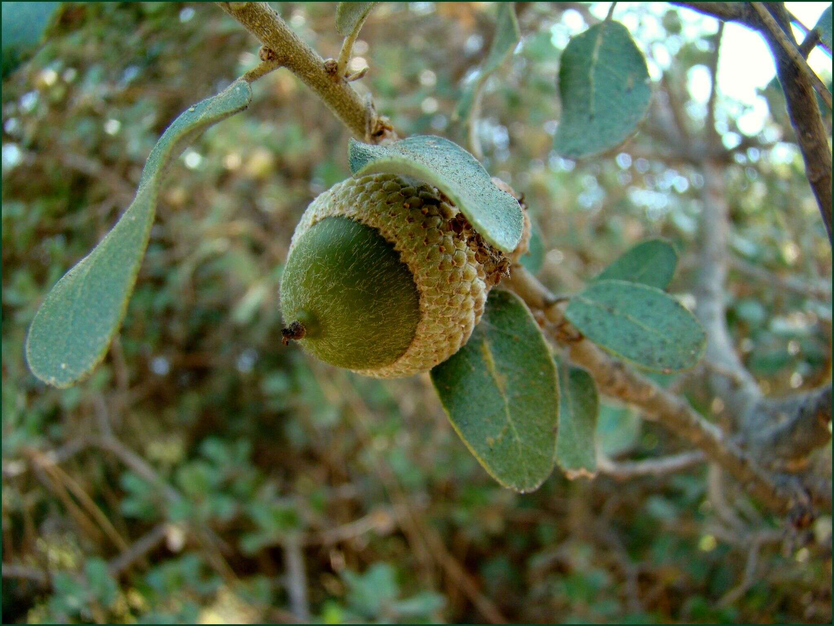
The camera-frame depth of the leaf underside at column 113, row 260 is 6.2 centimetres.
